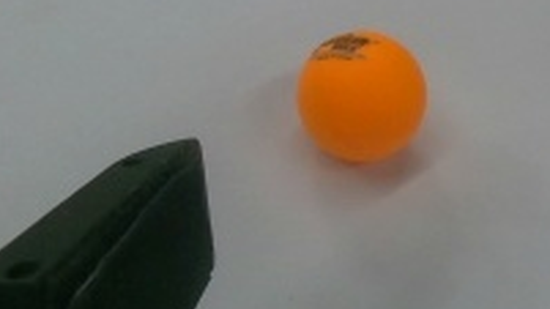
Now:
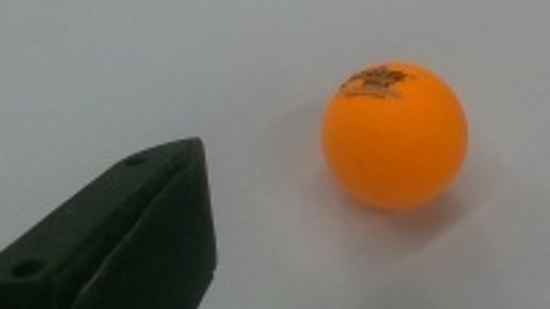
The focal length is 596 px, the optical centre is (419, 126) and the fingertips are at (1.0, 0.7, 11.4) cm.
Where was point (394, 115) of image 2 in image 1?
[359, 75]
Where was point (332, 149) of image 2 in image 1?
[306, 107]
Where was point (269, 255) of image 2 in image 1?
[251, 206]
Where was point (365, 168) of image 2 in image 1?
[335, 123]
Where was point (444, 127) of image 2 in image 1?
[405, 86]
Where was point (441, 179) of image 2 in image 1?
[403, 133]
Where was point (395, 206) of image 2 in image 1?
[362, 158]
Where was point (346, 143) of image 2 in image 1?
[317, 101]
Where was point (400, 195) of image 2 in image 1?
[366, 147]
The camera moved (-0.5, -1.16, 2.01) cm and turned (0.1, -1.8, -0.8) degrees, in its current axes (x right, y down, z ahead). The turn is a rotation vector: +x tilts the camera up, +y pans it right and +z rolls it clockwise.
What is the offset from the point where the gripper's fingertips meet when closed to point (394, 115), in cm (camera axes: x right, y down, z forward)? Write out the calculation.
In image 1: (359, 75)
Lens distortion: small
With the camera's turn undone = (359, 75) rotated by (-0.1, 1.8, 0.8) degrees = (379, 75)
Parallax in y = 75 - 115 = -40 px
Pixels from centre = 75 - 126 = -51 px
Depth = (focal length × move down - pixels from centre × move ahead) / parallax = (596 × (-1.16) - (-51) × 2.01) / (-40) = (-691.36 - (-102.51)) / (-40) = -588.85 / (-40) = 14.7 cm
Right of the camera = (x - centre x) × depth / focal length = (394 - 419) × 14.7 / 596 = -0.6 cm
Down from the camera = (y - centre y) × depth / focal length = (115 - 126) × 14.7 / 596 = -0.3 cm
Offset = (right, down, depth) - fingertips = (-0.6, -0.3, 14.7) - (1.0, 0.7, 11.4) = (-1.6, -1.0, 3.3) cm
Between the fingers? no
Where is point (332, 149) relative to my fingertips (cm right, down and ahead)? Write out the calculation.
In image 1: (306, 107)
Lens distortion: small
With the camera's turn undone = (306, 107) rotated by (-0.1, 1.8, 0.8) degrees = (326, 107)
Parallax in y = 107 - 149 = -42 px
Pixels from centre = 107 - 126 = -19 px
Depth = (focal length × move down - pixels from centre × move ahead) / parallax = (596 × (-1.16) - (-19) × 2.01) / (-42) = (-691.36 - (-38.19)) / (-42) = -653.17 / (-42) = 15.6 cm
Right of the camera = (x - centre x) × depth / focal length = (332 - 419) × 15.6 / 596 = -2.3 cm
Down from the camera = (y - centre y) × depth / focal length = (149 - 126) × 15.6 / 596 = 0.6 cm
Offset = (right, down, depth) - fingertips = (-2.3, 0.6, 15.6) - (1.0, 0.7, 11.4) = (-3.3, -0.1, 4.2) cm
Between the fingers? no
